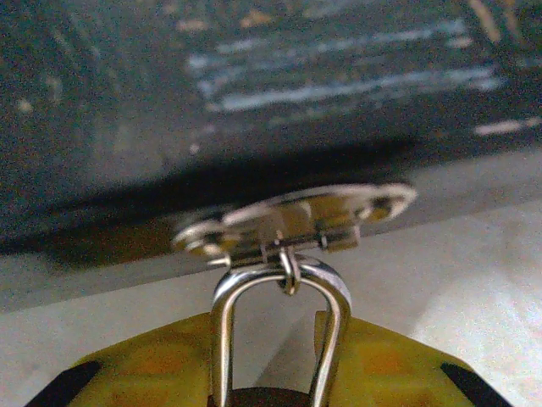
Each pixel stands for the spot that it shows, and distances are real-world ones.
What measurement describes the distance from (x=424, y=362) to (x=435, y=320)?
48mm

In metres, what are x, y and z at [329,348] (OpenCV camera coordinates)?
(0.013, 0.030, 0.069)

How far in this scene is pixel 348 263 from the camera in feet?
0.358

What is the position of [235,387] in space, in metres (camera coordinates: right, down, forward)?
(-0.009, 0.054, 0.098)

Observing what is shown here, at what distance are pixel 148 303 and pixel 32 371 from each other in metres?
0.037

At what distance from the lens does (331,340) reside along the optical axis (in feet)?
0.228

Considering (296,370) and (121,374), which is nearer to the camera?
(121,374)

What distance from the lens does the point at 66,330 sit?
0.099 meters

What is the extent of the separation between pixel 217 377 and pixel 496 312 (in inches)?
3.69

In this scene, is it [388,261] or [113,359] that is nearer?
[113,359]

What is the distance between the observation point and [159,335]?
76 millimetres

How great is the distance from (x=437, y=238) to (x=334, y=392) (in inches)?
2.77

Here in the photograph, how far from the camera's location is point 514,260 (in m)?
0.112

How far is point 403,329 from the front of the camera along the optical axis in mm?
105

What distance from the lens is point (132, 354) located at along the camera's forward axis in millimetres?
68

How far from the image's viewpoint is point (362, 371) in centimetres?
6.6

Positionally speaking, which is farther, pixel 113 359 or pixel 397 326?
pixel 397 326

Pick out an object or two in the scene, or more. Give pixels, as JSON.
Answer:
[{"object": "brass clasp", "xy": [296, 216]}]
